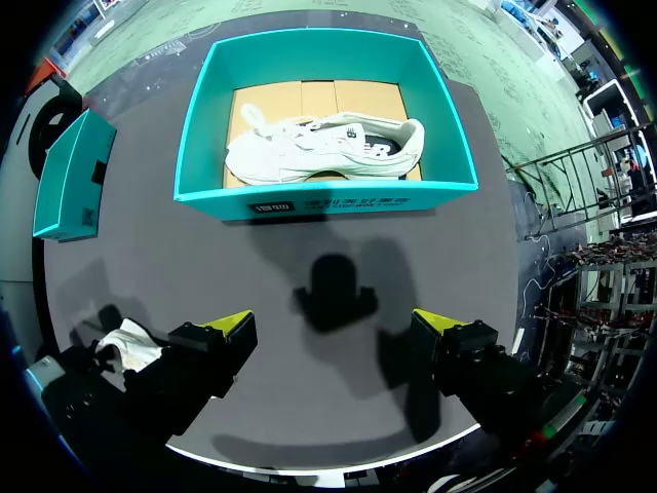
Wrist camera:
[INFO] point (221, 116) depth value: 0.301 metres
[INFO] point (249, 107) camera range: 0.235 metres
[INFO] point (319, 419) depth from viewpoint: 0.311 metres
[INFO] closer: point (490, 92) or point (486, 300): Point (486, 300)
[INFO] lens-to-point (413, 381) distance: 0.335 metres
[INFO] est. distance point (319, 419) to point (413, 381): 0.197 metres
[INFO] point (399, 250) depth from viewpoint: 0.355 metres
